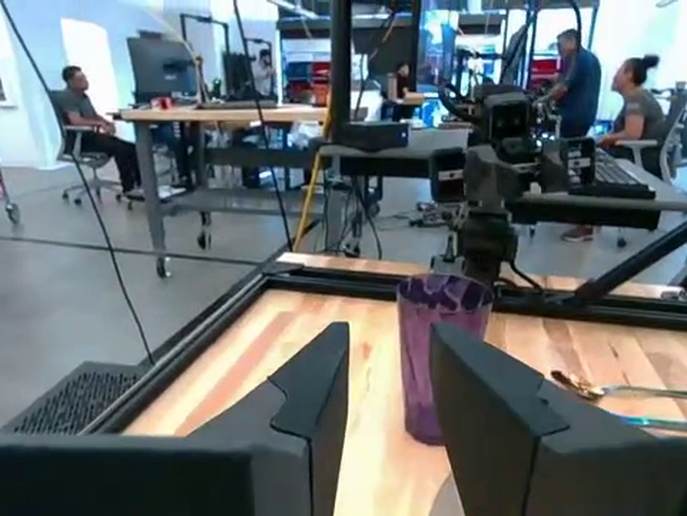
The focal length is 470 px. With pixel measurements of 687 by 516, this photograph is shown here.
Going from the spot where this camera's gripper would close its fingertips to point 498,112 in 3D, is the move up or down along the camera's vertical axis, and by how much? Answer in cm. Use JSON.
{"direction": "up", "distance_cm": 18.7}

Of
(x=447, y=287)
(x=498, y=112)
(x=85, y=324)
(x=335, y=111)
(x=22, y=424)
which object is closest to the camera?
(x=447, y=287)

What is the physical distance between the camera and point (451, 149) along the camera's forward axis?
0.54 m

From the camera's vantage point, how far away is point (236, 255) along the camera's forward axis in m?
3.45

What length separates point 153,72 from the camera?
400.0cm

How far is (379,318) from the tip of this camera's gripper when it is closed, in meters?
0.63

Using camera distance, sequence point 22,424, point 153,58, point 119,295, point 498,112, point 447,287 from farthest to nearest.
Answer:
1. point 153,58
2. point 119,295
3. point 22,424
4. point 498,112
5. point 447,287

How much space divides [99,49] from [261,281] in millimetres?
4829

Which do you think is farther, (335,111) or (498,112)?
(335,111)

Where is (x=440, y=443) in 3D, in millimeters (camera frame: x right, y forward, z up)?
(98, 466, -189)

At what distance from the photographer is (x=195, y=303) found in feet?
8.89

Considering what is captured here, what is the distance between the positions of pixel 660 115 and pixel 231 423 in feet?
13.49

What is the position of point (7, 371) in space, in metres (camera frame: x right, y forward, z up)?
(-1.492, 2.055, -0.507)

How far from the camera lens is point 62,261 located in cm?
334.4

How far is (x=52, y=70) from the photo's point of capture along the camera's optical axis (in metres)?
4.52

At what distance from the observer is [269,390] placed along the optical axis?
0.228 feet

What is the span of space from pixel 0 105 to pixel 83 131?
0.83 meters

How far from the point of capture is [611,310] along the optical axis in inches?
27.98

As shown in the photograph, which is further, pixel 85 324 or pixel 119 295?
pixel 119 295

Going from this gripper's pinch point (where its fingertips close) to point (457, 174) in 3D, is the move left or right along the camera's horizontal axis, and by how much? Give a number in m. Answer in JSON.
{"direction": "right", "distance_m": 0.122}

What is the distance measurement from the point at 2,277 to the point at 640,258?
11.887 feet

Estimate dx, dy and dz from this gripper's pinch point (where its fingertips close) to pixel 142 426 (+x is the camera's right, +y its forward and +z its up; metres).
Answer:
(-0.229, 0.391, -0.162)

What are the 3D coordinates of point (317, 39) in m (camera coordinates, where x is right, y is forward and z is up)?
(-0.253, 4.448, 2.091)

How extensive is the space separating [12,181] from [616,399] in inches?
221.33

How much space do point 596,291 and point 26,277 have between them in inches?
135.77

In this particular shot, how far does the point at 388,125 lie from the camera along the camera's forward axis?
103.3 cm
